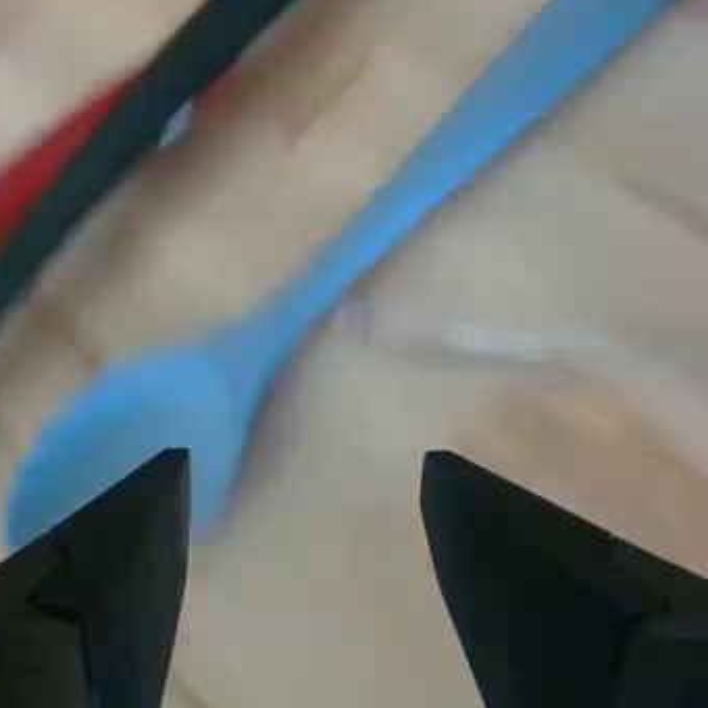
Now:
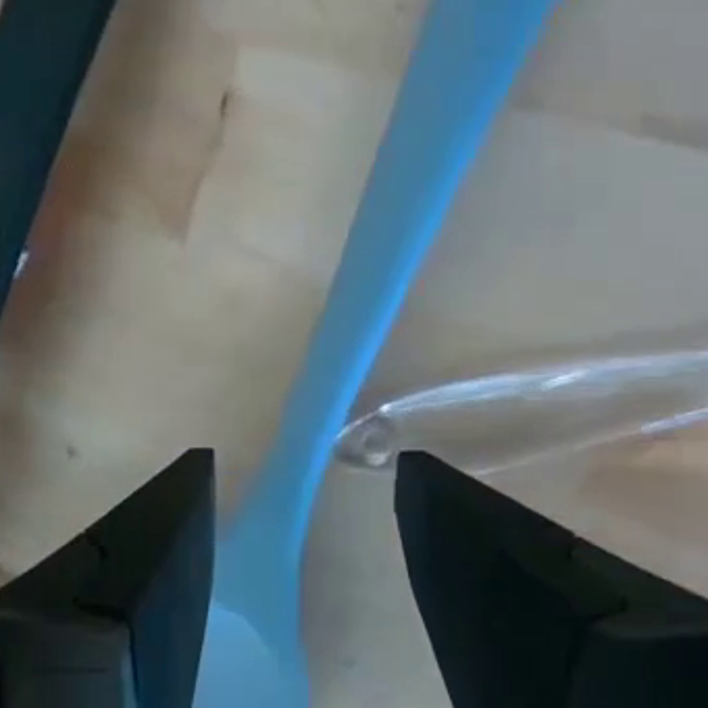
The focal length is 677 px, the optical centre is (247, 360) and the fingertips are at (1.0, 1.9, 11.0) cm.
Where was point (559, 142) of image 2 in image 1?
[565, 172]
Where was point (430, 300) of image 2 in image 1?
[431, 238]
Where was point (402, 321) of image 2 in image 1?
[405, 248]
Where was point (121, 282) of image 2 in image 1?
[243, 163]
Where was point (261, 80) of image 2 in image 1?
[381, 69]
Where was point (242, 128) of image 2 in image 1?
[357, 96]
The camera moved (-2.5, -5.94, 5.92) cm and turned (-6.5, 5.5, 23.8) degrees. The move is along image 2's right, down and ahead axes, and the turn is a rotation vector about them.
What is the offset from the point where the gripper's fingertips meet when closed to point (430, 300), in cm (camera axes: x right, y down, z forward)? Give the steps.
Same point in image 1: (431, 238)
Lens distortion: small
Without the rotation = (431, 238) rotated by (6.5, -5.5, -23.8) degrees = (288, 109)
Shift in y = 109 - 300 = -191 px
Pixels from centre = 109 - 360 = -251 px
Depth = (focal length * move down - pixels from centre * move ahead) / shift = (677 * (-5.94) - (-251) * 5.92) / (-191) = (-4021.38 - (-1485.92)) / (-191) = -2535.46 / (-191) = 13.3 cm
Right of the camera = (x - centre x) * depth / focal length = (430 - 247) * 13.3 / 677 = 3.6 cm
Down from the camera = (y - centre y) * depth / focal length = (300 - 360) * 13.3 / 677 = -1.2 cm
From the fingertips = (right, down, depth) - fingertips = (3.6, -1.2, 13.3) - (1.0, 1.9, 11.0) = (2.6, -3.1, 2.3) cm
If I closed now, would that point be between the fingertips? no
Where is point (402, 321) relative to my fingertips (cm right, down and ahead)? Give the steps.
Same point in image 1: (405, 248)
Lens distortion: small
Without the rotation = (405, 248) rotated by (6.5, -5.5, -23.8) degrees = (268, 129)
Shift in y = 129 - 321 = -192 px
Pixels from centre = 129 - 360 = -231 px
Depth = (focal length * move down - pixels from centre * move ahead) / shift = (677 * (-5.94) - (-231) * 5.92) / (-192) = (-4021.38 - (-1367.52)) / (-192) = -2653.86 / (-192) = 13.8 cm
Right of the camera = (x - centre x) * depth / focal length = (402 - 247) * 13.8 / 677 = 3.2 cm
Down from the camera = (y - centre y) * depth / focal length = (321 - 360) * 13.8 / 677 = -0.8 cm
From the fingertips = (right, down, depth) - fingertips = (3.2, -0.8, 13.8) - (1.0, 1.9, 11.0) = (2.2, -2.7, 2.8) cm
If I closed now, would that point be between the fingertips? no
